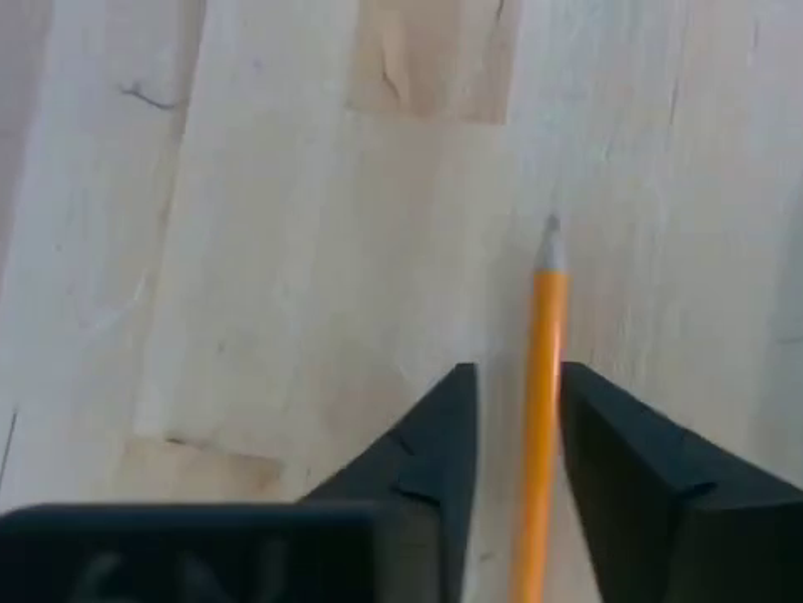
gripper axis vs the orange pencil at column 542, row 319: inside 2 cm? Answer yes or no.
yes
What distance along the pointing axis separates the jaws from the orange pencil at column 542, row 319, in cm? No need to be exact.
2
